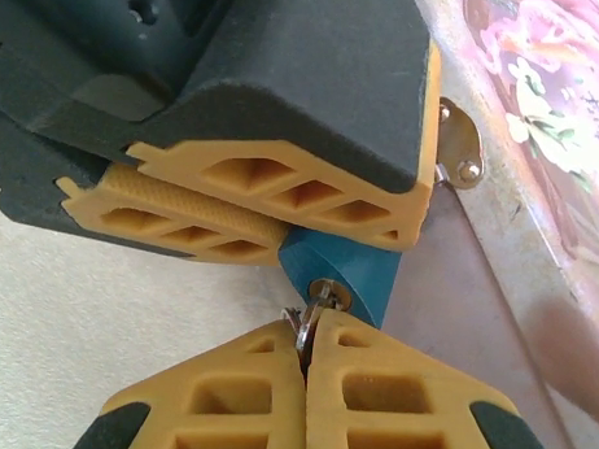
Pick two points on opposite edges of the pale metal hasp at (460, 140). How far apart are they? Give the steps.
Real size ≈ 1.8 cm
Opposite edges: (460, 109), (460, 188)
Size in the image = 188 − 109 = 79 px
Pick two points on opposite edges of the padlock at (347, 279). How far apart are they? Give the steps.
Real size ≈ 2.2 cm
Opposite edges: (280, 260), (390, 291)
Size in the image = √((390 − 280)² + (291 − 260)²) = 114 px
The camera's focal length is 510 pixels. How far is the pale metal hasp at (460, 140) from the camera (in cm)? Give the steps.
Distance = focal length × real size ÷ size in the image = 510 × 1.8 ÷ 79 = 11.6 cm
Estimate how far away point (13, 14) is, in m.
0.043
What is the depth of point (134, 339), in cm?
16.4
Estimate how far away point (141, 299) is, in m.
0.171
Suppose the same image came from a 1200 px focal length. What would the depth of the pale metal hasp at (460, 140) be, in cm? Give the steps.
Distance = focal length × real size ÷ size in the image = 1200 × 1.8 ÷ 79 = 27.3 cm
